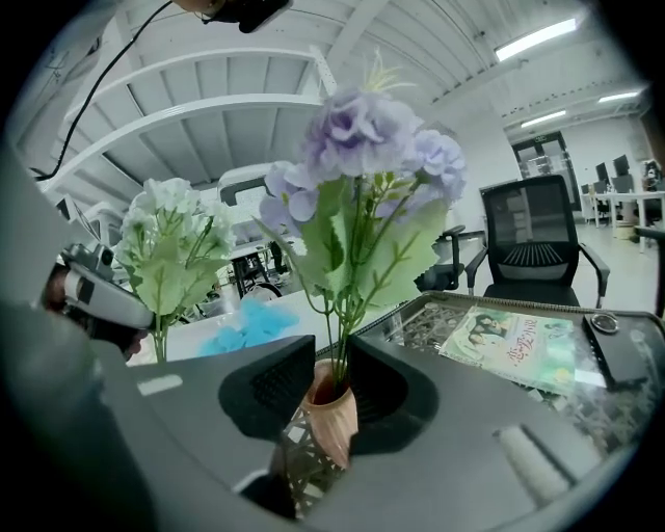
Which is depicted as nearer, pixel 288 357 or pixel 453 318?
pixel 288 357

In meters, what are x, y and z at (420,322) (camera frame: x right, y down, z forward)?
(0.212, 0.149, 0.343)

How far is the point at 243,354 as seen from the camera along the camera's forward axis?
6.5 centimetres

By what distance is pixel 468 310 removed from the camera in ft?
0.993

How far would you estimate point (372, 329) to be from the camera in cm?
36.9

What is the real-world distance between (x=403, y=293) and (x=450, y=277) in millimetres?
1044

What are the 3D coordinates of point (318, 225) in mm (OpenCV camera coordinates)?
(-9, -22, 97)

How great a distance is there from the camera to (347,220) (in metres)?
0.098

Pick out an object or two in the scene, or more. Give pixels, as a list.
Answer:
- small tan ribbed vase [330,421]

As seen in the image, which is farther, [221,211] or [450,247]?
[450,247]

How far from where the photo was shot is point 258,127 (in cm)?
51.5

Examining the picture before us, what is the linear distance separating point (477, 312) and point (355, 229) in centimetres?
35.1

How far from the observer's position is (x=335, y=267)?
100mm

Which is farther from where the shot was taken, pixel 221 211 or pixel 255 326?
pixel 255 326

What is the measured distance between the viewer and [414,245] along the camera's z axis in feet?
0.322

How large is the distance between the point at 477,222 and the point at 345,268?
4075mm

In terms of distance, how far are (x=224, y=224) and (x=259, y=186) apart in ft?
1.632

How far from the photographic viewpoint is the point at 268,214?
0.338 feet
